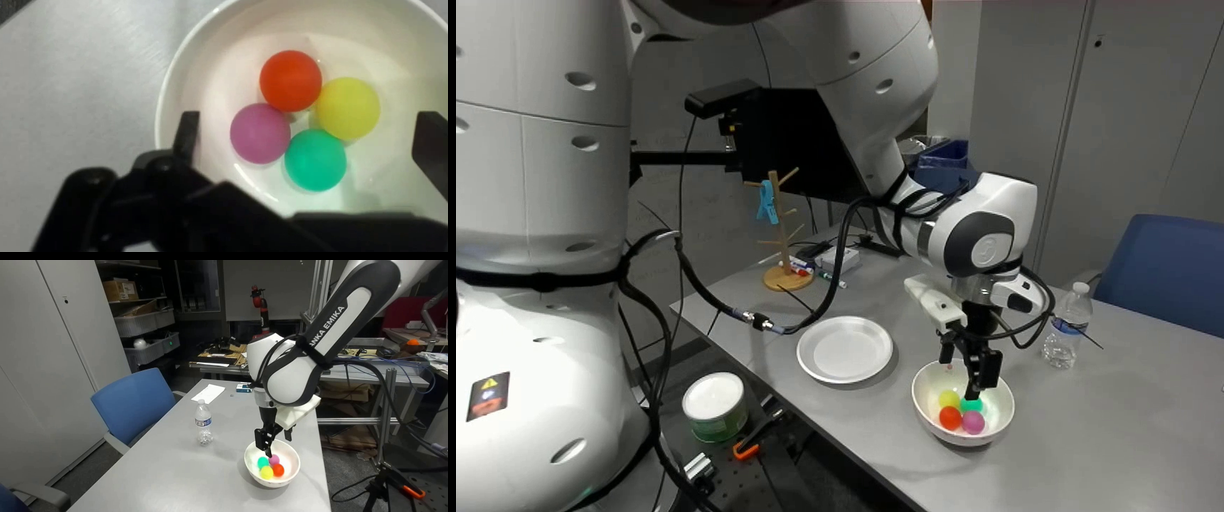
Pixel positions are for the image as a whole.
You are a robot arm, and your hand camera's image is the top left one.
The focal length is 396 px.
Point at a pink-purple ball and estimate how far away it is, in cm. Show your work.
Pixel: (260, 134)
Edges: (234, 118), (285, 150)
Size in pixels = sqrt((285 - 234)^2 + (150 - 118)^2) = 60 px
Physical size ≈ 3.8 cm
Depth = focal length * physical size / size in pixels = 396 * 3.8 / 60 = 25.1 cm
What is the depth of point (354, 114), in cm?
23.8
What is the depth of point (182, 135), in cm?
13.4
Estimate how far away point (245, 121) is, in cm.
24.8
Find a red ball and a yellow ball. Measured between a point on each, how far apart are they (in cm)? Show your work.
Red ball: pixel (290, 81), depth ≈ 24.0 cm
Yellow ball: pixel (347, 108), depth ≈ 23.9 cm
Difference in the image plane ≈ 3.8 cm
Depth difference = 24.0 - 23.9 = 0.1 cm
Distance = sqrt(difference in the image plane^2 + depth difference^2) = sqrt(3.8^2 + 0.1^2) = 3.8 cm
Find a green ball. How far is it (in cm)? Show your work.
Pixel: (316, 159)
Edges: (288, 147), (344, 175)
Size in pixels = sqrt((344 - 288)^2 + (175 - 147)^2) = 63 px
Physical size ≈ 3.7 cm
Depth = focal length * physical size / size in pixels = 396 * 3.7 / 63 = 23.3 cm
